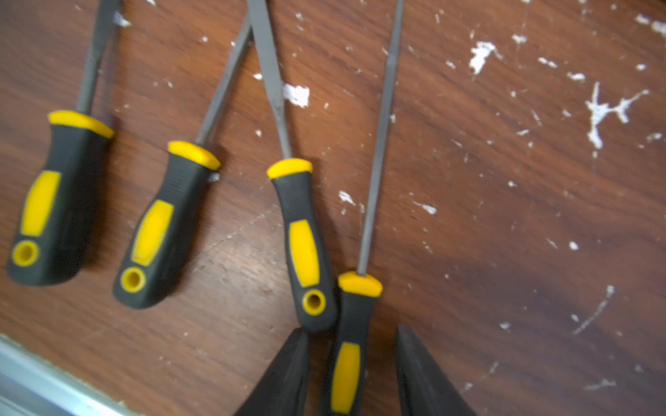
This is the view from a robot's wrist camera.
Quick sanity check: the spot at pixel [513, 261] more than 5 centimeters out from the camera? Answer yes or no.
Yes
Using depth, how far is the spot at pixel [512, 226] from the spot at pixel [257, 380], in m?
0.127 meters
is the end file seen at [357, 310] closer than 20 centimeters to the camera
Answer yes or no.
Yes
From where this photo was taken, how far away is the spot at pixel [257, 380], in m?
0.100 meters
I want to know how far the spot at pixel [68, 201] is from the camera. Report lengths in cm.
8.9 centimeters
